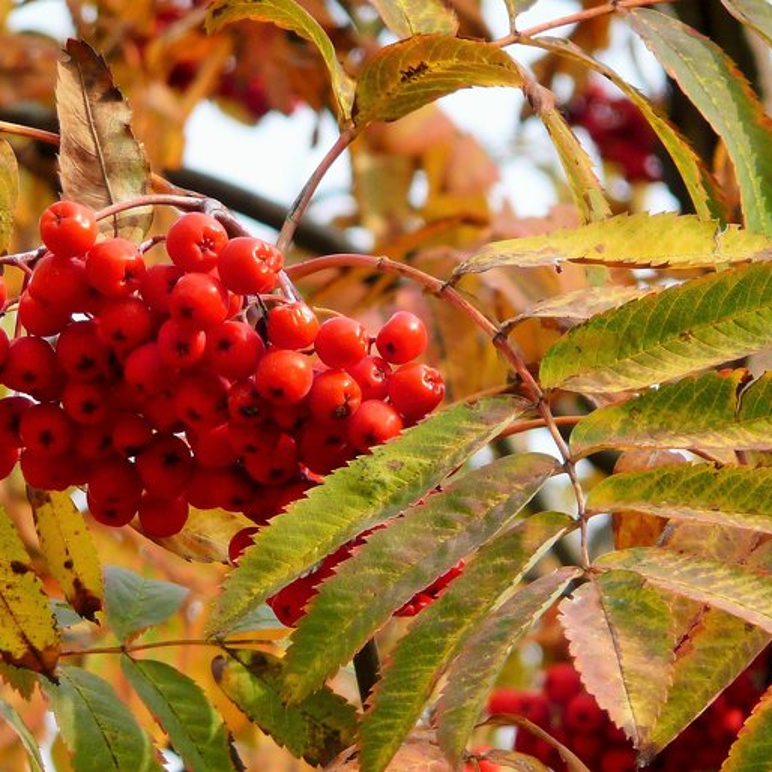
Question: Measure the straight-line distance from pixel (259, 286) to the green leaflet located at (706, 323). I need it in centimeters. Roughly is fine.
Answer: 6 cm

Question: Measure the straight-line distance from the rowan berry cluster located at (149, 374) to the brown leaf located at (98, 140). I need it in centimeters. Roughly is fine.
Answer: 5 cm

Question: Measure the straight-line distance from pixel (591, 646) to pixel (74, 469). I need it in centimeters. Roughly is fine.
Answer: 9 cm

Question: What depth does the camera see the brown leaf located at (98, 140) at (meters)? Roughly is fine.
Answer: 0.42 m

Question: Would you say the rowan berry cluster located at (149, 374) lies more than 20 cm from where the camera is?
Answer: Yes

